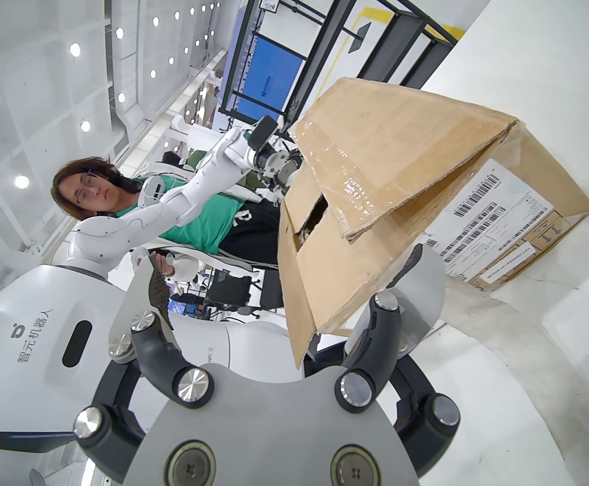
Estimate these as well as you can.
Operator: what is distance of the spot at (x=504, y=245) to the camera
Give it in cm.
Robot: 17.7 cm
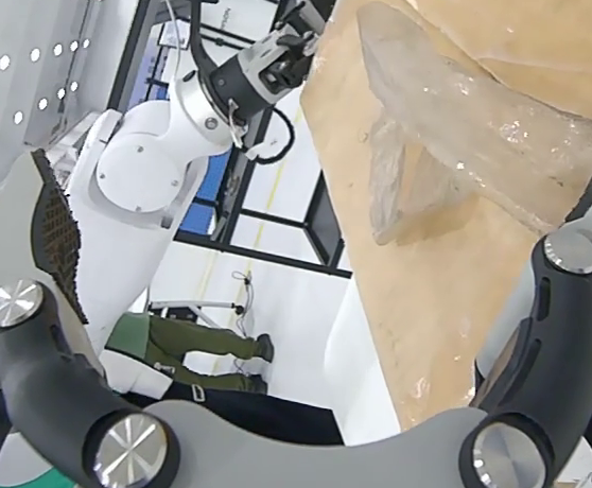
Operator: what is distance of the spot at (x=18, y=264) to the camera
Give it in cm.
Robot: 9.4 cm
